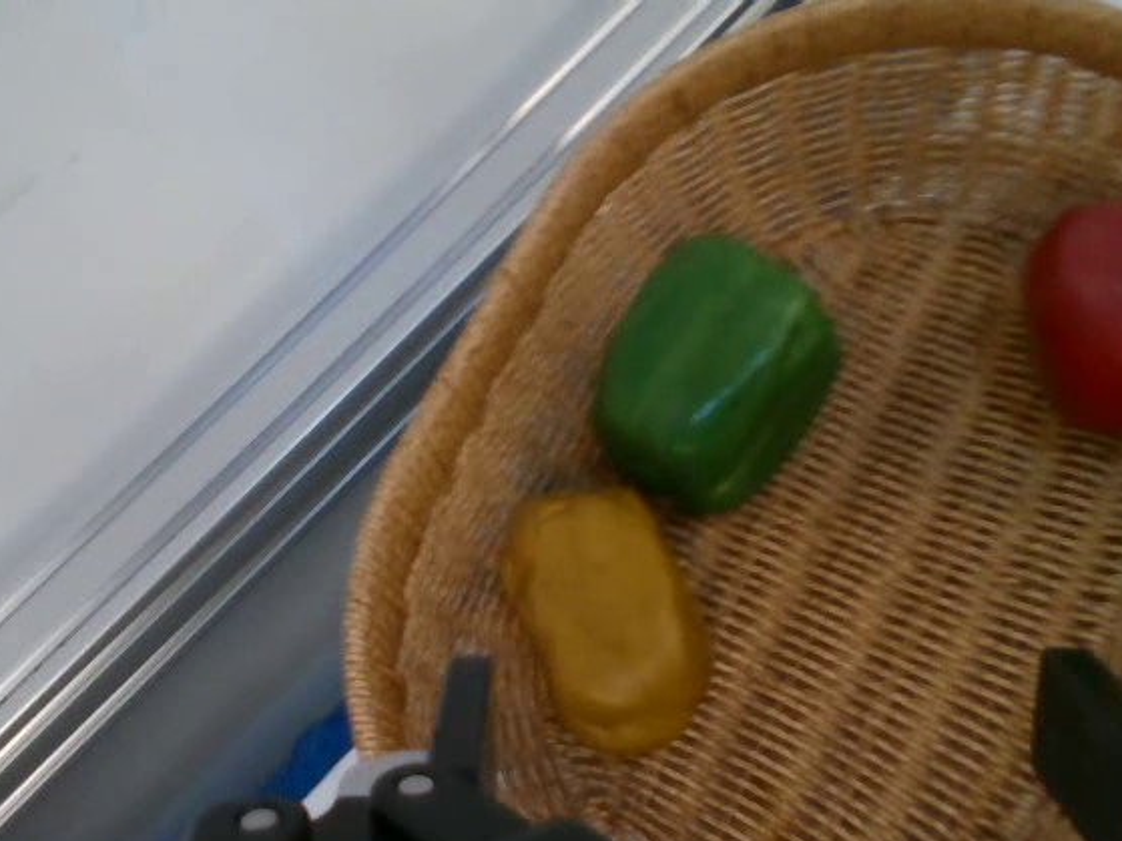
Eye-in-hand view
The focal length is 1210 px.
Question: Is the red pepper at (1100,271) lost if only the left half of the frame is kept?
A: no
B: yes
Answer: B

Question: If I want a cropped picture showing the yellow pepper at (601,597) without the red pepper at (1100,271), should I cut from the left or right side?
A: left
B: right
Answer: B

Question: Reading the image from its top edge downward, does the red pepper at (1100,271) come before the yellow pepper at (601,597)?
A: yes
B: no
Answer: A

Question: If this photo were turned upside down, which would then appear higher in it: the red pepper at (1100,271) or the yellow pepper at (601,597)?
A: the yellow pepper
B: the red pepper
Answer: A

